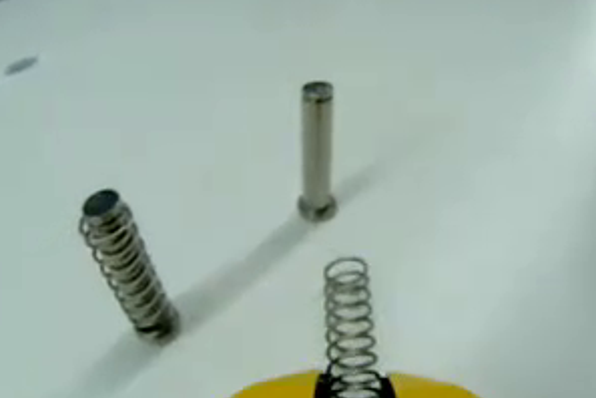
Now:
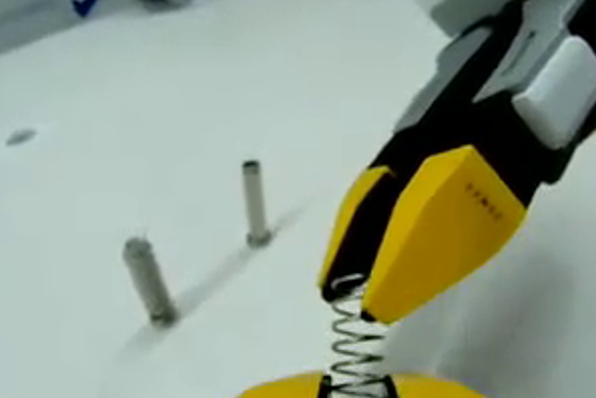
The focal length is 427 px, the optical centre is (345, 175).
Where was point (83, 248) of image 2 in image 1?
[60, 205]
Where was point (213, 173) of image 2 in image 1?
[252, 114]
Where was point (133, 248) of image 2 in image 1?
[98, 217]
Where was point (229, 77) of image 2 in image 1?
[279, 9]
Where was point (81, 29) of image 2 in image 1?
out of view
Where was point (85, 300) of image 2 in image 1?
[48, 284]
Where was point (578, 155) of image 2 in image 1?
out of view
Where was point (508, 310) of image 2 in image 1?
out of view
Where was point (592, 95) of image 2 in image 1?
moved
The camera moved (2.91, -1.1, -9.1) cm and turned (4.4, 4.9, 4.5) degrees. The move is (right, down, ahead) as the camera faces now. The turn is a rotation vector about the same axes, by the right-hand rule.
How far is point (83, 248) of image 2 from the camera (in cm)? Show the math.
In image 1: (60, 205)
Lens distortion: too large to triangulate
Estimated depth ~ 25.3 cm
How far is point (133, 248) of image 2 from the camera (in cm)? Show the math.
In image 1: (98, 217)
Lens distortion: too large to triangulate
Estimated depth ~ 18.1 cm
